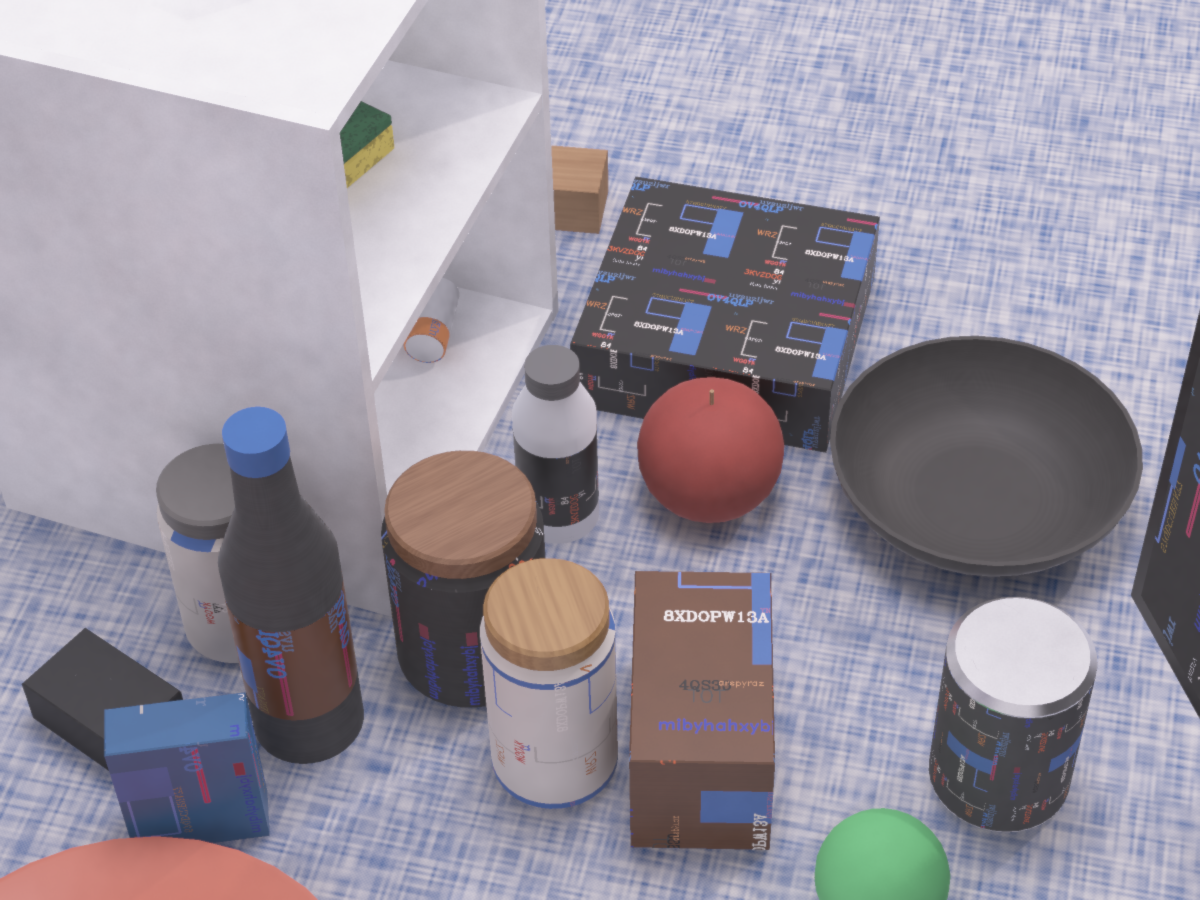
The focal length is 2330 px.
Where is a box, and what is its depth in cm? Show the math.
Position in the image: (702, 711)
Edge pixels: (700, 848), (704, 572)
Span in the image = √((704 − 700)² + (848 − 572)²) = 276 px
Actual span ≈ 14.3 cm
Distance from the camera = focal length × actual span / span in the image = 2330 × 14.3 / 276 = 120.7 cm
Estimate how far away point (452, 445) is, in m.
1.383
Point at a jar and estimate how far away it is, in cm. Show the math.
Position in the image: (453, 563)
Edge pixels: (453, 451), (481, 706)
Span in the image = √((481 − 453)² + (706 − 451)²) = 257 px
Actual span ≈ 14.2 cm
Distance from the camera = focal length × actual span / span in the image = 2330 × 14.2 / 257 = 128.7 cm
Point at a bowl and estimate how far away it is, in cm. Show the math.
Position in the image: (985, 455)
Edge pixels: (832, 456), (1142, 456)
Span in the image = 1142 − 832 = 310 px
Actual span ≈ 17.5 cm
Distance from the camera = focal length × actual span / span in the image = 2330 × 17.5 / 310 = 131.5 cm
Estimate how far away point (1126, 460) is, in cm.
133.4
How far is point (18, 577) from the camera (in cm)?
133.4
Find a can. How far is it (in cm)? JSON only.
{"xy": [1011, 713], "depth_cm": 112.8}
